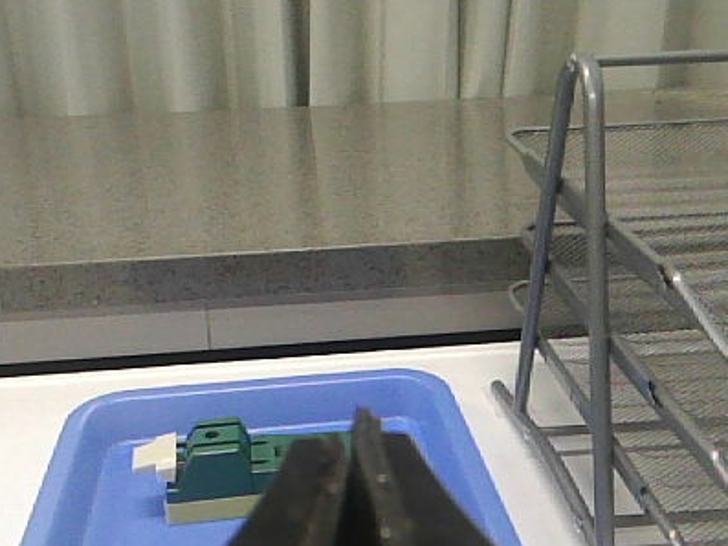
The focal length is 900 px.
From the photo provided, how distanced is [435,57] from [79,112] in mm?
502

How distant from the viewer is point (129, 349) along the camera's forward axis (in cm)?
73.5

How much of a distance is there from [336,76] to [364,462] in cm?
122.3

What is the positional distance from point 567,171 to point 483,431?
0.202 m

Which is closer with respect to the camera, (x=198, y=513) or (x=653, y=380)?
(x=653, y=380)

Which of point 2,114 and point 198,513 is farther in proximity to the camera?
point 2,114

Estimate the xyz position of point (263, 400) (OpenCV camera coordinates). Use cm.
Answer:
(-7.1, 9.0, 62.8)

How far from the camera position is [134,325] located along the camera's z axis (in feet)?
2.384

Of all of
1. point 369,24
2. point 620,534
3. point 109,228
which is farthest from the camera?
point 369,24

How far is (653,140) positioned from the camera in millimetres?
662

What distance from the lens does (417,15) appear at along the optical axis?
4.059ft

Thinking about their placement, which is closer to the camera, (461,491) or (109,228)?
(461,491)

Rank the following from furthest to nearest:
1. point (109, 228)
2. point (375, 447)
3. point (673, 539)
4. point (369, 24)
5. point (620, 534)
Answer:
1. point (369, 24)
2. point (109, 228)
3. point (620, 534)
4. point (673, 539)
5. point (375, 447)

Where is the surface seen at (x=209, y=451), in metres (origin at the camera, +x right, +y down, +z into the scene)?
(-0.090, 0.104, 0.521)

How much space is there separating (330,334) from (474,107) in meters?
0.597

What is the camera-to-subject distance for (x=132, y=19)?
1.244 m

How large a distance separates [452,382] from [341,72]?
0.707m

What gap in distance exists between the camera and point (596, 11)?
1.294 m

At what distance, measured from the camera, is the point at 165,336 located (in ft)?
2.410

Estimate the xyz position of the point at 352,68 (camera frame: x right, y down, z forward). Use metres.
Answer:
(-0.016, -0.293, 1.293)

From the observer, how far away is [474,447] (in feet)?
1.820

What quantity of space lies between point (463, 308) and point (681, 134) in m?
0.217

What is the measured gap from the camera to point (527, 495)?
1.840ft
